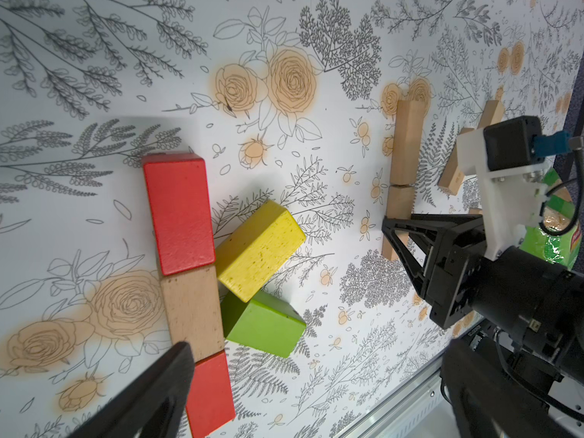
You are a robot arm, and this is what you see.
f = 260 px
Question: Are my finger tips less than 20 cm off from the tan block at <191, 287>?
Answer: Yes.

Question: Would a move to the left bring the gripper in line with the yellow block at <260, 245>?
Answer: Yes.

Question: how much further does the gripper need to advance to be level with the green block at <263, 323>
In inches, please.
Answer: 2.6 in.

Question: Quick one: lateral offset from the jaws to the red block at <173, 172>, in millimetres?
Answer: Left by 71 mm.

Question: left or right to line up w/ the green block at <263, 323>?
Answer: Left.

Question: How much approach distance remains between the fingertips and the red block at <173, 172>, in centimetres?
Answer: 6.2 cm.

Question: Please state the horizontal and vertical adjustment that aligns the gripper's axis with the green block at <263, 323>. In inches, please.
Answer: Left by 1.4 in; down by 2.5 in.

